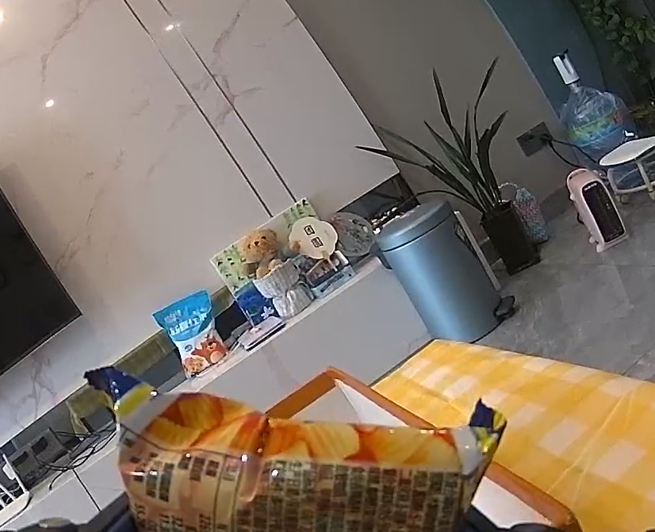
[request] closer to camera: the orange chip bag located at (x=304, y=503) or the spot at pixel (x=155, y=11)?
[reply] The orange chip bag located at (x=304, y=503), it seems.
[request] depth check: the spot at pixel (x=201, y=279) beyond the spot at pixel (x=556, y=75)? Answer yes or no.
[reply] No
[request] How far from the camera would you say the spot at pixel (x=300, y=268) is? Round it.
[reply] Estimated at 185 cm.
[request] Looking at this photo, what's the depth of the spot at pixel (x=62, y=361)? Round it.
[reply] 177 cm, roughly.
[request] For this image, determine the depth of the spot at pixel (x=209, y=189). Round it.
[reply] 189 cm.
[request] Please report the distance between the lens and the spot at pixel (x=137, y=31). Round it.
[reply] The depth is 183 cm.
